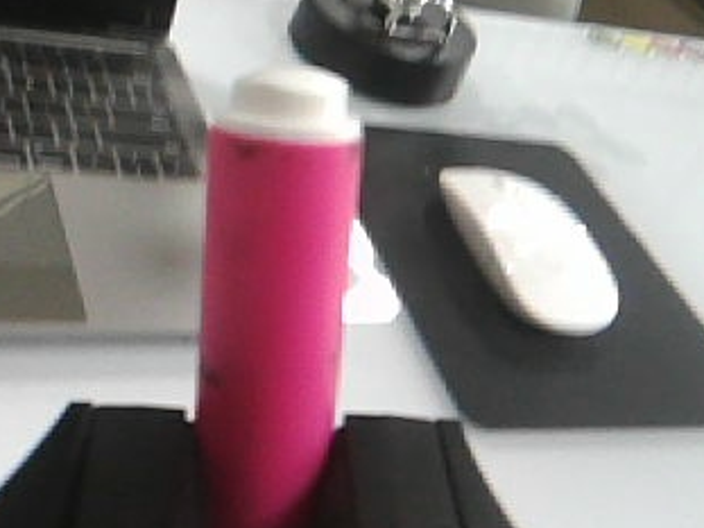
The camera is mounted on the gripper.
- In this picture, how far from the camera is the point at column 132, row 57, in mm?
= 537
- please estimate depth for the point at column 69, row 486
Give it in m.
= 0.098
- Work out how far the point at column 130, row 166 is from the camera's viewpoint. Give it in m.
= 0.470
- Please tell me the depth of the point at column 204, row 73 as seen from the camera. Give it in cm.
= 57.0
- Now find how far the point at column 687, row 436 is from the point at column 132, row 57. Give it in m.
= 0.308
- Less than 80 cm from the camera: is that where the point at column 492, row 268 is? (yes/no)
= yes
